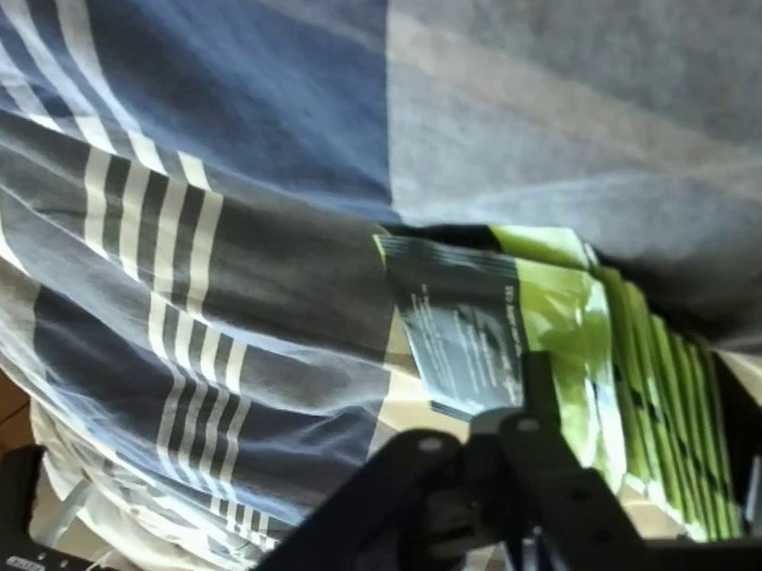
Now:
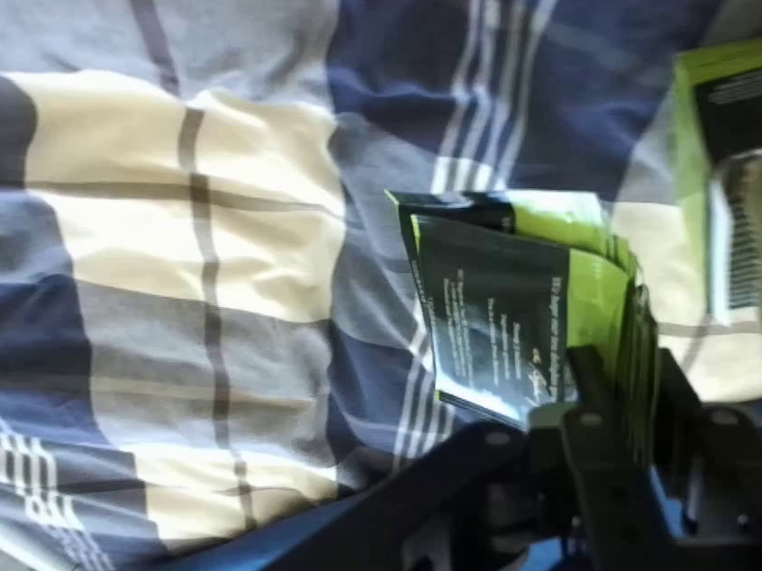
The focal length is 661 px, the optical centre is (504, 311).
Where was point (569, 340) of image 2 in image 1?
moved
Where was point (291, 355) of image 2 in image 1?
hidden
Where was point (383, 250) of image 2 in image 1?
out of view
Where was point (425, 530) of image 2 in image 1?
on the gripper
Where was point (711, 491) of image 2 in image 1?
on the gripper
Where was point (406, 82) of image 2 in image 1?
out of view
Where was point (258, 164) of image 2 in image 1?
hidden
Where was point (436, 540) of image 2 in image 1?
on the gripper
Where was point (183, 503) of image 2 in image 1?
hidden
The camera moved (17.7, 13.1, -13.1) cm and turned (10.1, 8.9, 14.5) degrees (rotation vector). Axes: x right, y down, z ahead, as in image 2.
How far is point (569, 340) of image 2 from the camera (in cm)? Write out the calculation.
In image 1: it moved, so can't triangulate
Depth by eye ≈ 16.3 cm
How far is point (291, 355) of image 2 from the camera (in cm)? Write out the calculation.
In image 1: hidden, so can't triangulate
Depth by eye ≈ 41.7 cm
